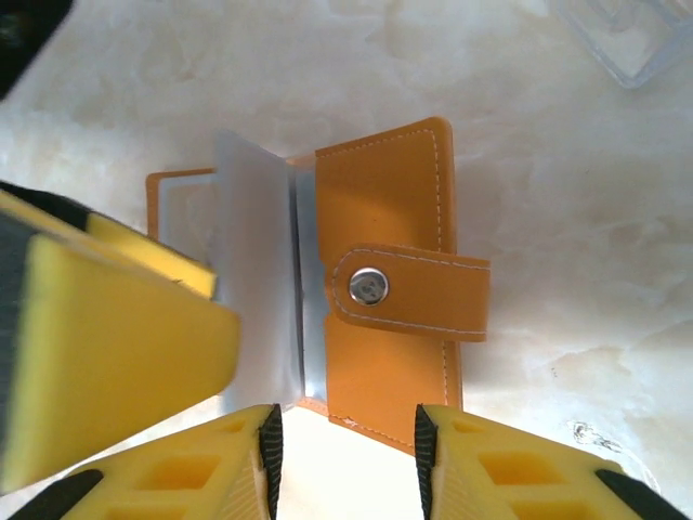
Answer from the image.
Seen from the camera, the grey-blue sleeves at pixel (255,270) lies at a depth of 147 mm.
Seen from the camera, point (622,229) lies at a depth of 135 mm.
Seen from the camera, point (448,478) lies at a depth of 71 mm.
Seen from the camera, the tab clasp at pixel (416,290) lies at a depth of 113 mm.
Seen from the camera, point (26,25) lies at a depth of 117 mm.
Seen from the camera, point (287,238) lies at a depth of 164 mm.
